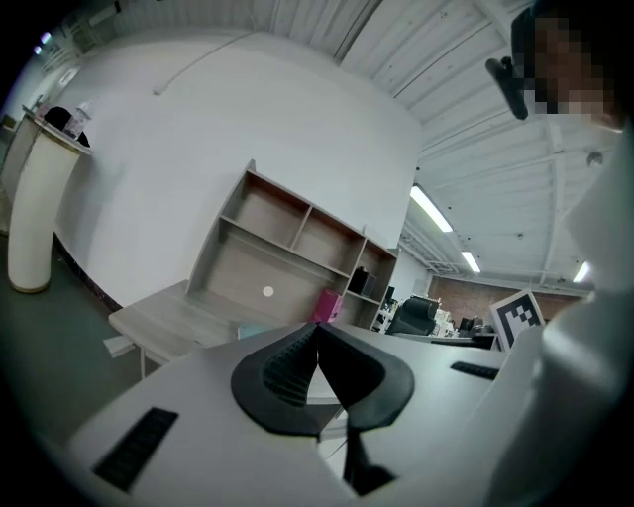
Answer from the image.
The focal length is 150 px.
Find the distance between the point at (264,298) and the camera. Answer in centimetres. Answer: Roughly 68.7 cm.
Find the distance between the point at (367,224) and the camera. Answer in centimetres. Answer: Roughly 86.8 cm.
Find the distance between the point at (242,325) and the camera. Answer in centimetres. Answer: Roughly 48.9 cm.
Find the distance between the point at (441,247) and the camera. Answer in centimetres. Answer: Roughly 331.3 cm.
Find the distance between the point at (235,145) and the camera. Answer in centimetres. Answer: Roughly 61.2 cm.
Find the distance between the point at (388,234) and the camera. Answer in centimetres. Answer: Roughly 93.0 cm.
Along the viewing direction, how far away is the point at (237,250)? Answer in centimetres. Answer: Roughly 64.0 cm.
